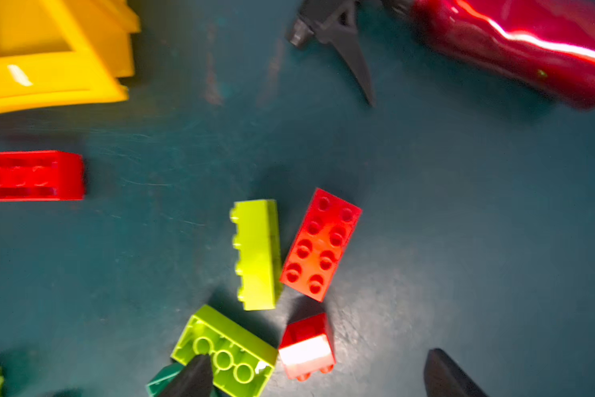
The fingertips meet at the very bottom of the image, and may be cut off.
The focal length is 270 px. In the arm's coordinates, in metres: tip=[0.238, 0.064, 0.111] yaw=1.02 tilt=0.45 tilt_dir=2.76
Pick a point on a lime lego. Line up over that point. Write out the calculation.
Lime lego: pixel (239, 349)
Spot straight below the gripper: (314, 293)
Offset right in the picture ≈ -0.053 m
Offset up in the picture ≈ -0.041 m
Picture right, in the arm's axes = (cos(yaw), sin(yaw)) = (cos(1.02), sin(1.02)) = (0.523, 0.852)
Picture up, in the arm's axes = (-sin(yaw), cos(yaw)) = (-0.852, 0.523)
Move = offset right * picture right + offset up * picture up = -0.053 * (0.523, 0.852) + (-0.041) * (-0.852, 0.523) = (0.007, -0.067) m
Target = tip + move = (0.238, 0.064) + (0.007, -0.067) = (0.245, -0.003) m
Length of the move = sqrt(0.007^2 + (-0.067)^2) = 0.067 m
Already lined up (within 0.02 m)? 0.067 >= 0.02, so no
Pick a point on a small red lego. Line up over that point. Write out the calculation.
Small red lego: pixel (305, 335)
Spot straight below the gripper: (314, 293)
Offset right in the picture ≈ -0.006 m
Offset up in the picture ≈ -0.025 m
Picture right, in the arm's axes = (cos(yaw), sin(yaw)) = (cos(1.02), sin(1.02)) = (0.523, 0.852)
Picture up, in the arm's axes = (-sin(yaw), cos(yaw)) = (-0.852, 0.523)
Move = offset right * picture right + offset up * picture up = -0.006 * (0.523, 0.852) + (-0.025) * (-0.852, 0.523) = (0.018, -0.018) m
Target = tip + move = (0.238, 0.064) + (0.018, -0.018) = (0.256, 0.046) m
Length of the move = sqrt(0.018^2 + (-0.018)^2) = 0.025 m
Already lined up (within 0.02 m)? 0.025 >= 0.02, so no
